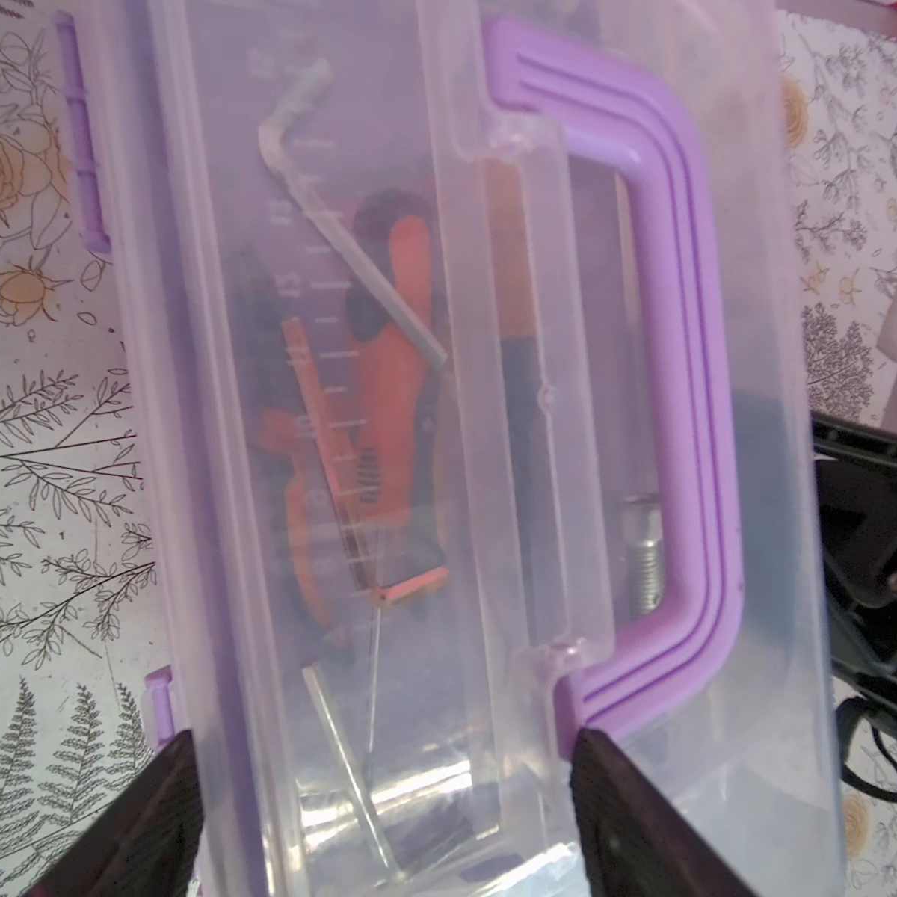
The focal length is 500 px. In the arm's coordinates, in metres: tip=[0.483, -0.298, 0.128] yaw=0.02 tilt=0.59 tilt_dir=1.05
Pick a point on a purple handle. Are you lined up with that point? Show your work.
Purple handle: at (620, 113)
Going straight down, the gripper lands at: (293, 615)
Error right in the image ≈ 0.039 m
Error up in the image ≈ 0.112 m
Image right, in the arm's axes = (cos(yaw), sin(yaw)) = (cos(0.02), sin(0.02)) = (1.000, 0.020)
Image up, in the arm's axes = (-sin(yaw), cos(yaw)) = (-0.020, 1.000)
Move = error right · image right + error up · image up = 0.039 · (1.000, 0.020) + 0.112 · (-0.020, 1.000) = (0.037, 0.113) m
New position = tip + move = (0.483, -0.298) + (0.037, 0.113) = (0.520, -0.185) m
Length of the move = √(0.037² + 0.113²) = 0.119 m
Lined up (within 0.02 m)? 0.119 ≥ 0.02, so no
